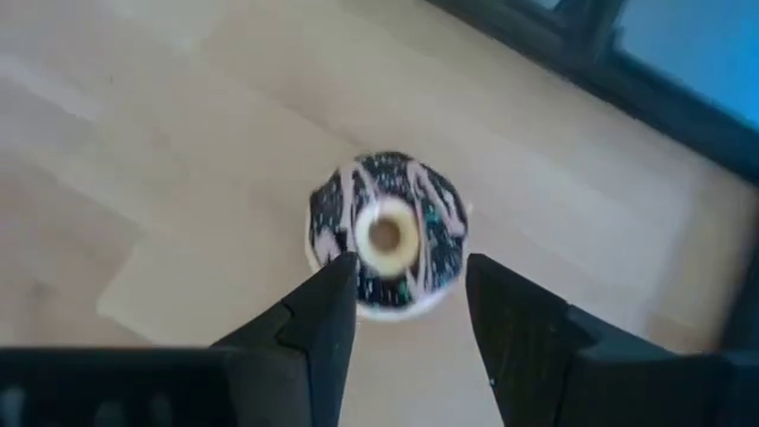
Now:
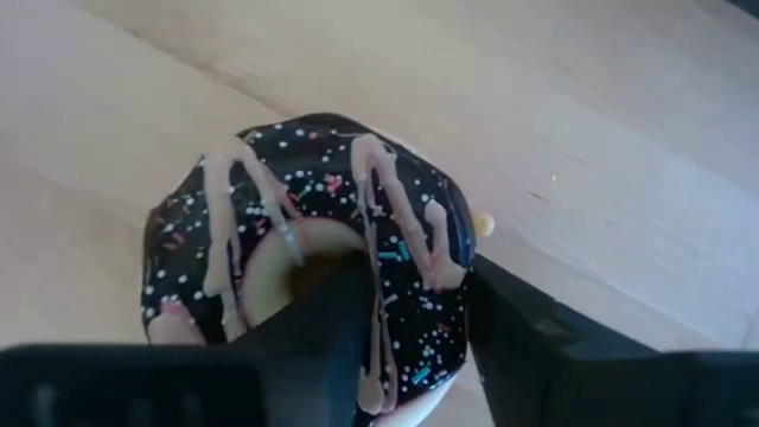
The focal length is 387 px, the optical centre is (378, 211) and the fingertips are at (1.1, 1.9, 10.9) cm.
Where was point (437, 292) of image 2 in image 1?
[454, 236]
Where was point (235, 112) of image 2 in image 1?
[337, 147]
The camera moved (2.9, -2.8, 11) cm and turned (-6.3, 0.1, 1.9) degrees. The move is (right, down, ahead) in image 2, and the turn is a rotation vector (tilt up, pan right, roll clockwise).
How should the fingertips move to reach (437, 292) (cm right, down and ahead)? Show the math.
In image 1: (454, 236)
Lens distortion: small
Corrected for the turn = (454, 236) rotated by (6.3, -0.1, -1.9) degrees = (453, 191)
Shift in y = 191 - 292 = -101 px
Pixels from centre = 191 - 211 = -20 px
Depth = (focal length * move down - pixels from centre * move ahead) / shift = (387 * (-2.8) - (-20) * 11) / (-101) = (-1083.6 - (-220)) / (-101) = -863.6 / (-101) = 8.6 cm
Right of the camera = (x - centre x) * depth / focal length = (437 - 378) * 8.6 / 387 = 1.3 cm
Down from the camera = (y - centre y) * depth / focal length = (292 - 211) * 8.6 / 387 = 1.8 cm
From the fingertips = (right, down, depth) - fingertips = (1.3, 1.8, 8.6) - (1.1, 1.9, 10.9) = (0.2, -0.1, -2.3) cm
Between the fingers? yes
